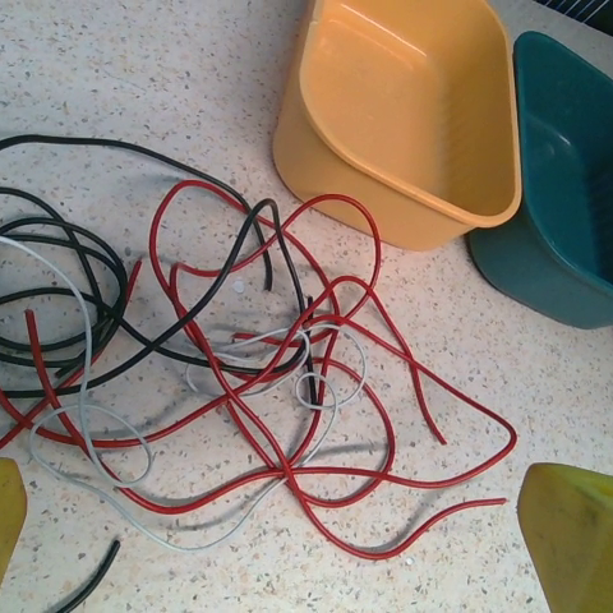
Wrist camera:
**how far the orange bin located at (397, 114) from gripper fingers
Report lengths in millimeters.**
375 millimeters

